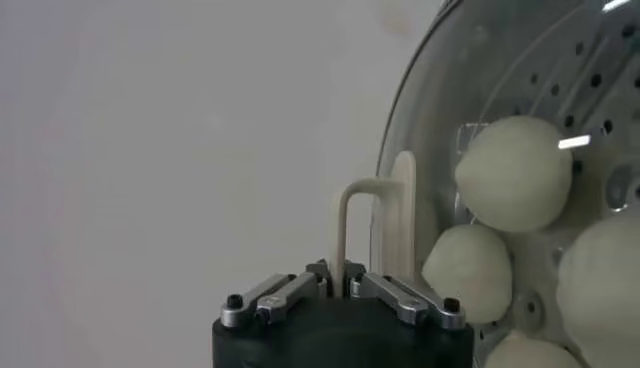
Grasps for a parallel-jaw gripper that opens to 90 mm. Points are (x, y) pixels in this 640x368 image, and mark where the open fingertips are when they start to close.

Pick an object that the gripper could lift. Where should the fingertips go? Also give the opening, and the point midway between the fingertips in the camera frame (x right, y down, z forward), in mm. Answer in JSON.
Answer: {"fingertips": [[508, 243], [523, 109]], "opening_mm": 85, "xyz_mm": [123, -5, 207]}

